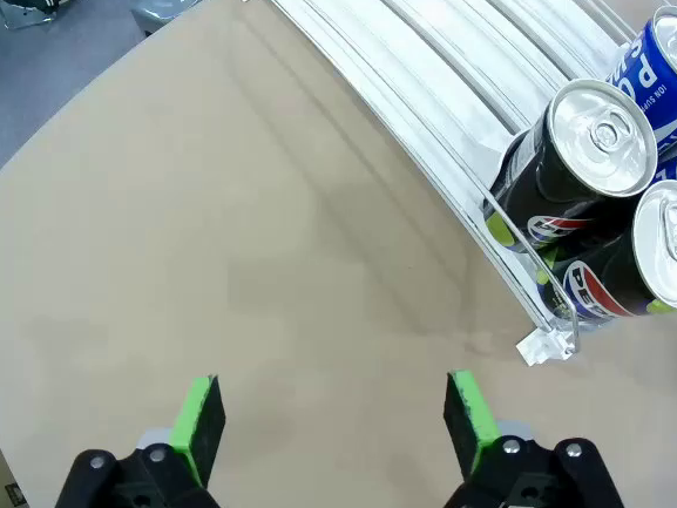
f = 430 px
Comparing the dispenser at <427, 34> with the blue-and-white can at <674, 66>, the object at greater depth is the dispenser.
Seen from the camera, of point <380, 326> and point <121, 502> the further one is point <380, 326>.
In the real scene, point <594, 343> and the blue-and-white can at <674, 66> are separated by 182 millimeters, point to point.
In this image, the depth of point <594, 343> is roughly 239 millimeters.
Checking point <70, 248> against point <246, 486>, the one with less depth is point <246, 486>.
